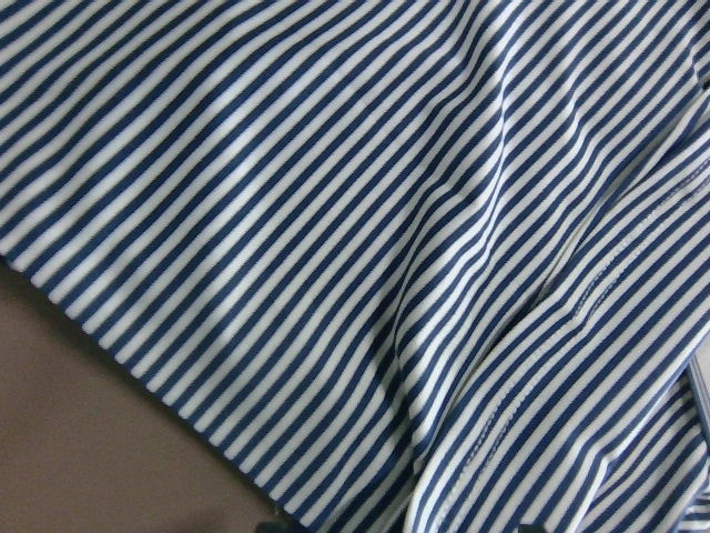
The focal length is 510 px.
**Question:** Estimate depth: the point at column 44, row 498. Report lengths in cm.
**Answer:** 14.4

**Question:** Give me the range from the camera to the point at column 204, row 349. Report lengths in cm.
**Answer:** 15.7

**Question:** How far back from the lens is the point at column 356, row 478 in cm?
**Answer:** 16.5

**Question:** How far away from the viewer does the point at column 344, row 396 sit in cm?
**Answer:** 16.5

**Question:** What's the camera depth reading for the point at column 543, row 394 in cm?
**Answer:** 18.0

**Question:** What's the z-distance of the point at column 530, row 279 from the camera in cm?
**Answer:** 18.9

